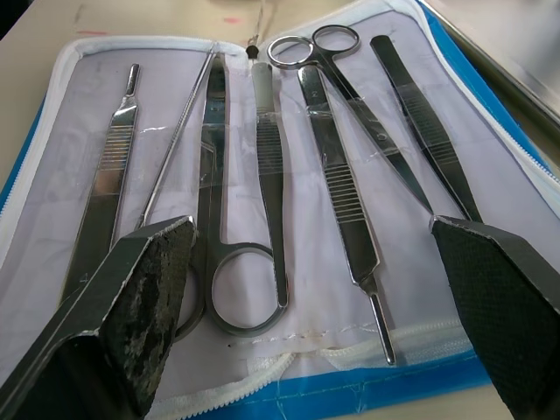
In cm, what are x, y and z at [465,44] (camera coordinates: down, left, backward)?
(-8.0, -9.0, -16.3)

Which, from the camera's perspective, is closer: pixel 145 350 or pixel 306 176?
pixel 145 350

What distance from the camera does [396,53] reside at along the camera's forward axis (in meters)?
0.16

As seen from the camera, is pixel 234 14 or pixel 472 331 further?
pixel 234 14

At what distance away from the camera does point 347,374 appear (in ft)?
0.27

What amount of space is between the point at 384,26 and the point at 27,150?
17.1cm

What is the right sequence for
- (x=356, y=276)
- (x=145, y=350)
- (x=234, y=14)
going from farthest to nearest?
(x=234, y=14)
(x=356, y=276)
(x=145, y=350)

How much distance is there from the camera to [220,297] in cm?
9.5

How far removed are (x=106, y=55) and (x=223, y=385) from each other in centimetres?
15.9

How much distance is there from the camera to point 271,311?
0.303 feet

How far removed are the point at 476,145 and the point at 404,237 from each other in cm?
4.8

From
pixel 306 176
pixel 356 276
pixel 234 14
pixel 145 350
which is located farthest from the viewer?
pixel 234 14

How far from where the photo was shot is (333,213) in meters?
0.11

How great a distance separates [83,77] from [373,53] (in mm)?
134

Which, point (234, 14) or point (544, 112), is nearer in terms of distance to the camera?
point (544, 112)

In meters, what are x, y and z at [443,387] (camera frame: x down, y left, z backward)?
(0.042, -0.038, -0.080)

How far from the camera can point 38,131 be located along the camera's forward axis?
0.13m

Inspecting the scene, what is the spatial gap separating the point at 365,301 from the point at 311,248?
21 mm

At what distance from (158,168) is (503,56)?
0.16m

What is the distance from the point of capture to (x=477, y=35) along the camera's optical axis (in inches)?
6.61

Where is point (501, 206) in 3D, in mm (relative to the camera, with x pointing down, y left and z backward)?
(-1, -69, -105)

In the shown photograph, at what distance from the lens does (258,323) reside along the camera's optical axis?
0.297 feet

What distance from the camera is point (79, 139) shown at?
0.13 m
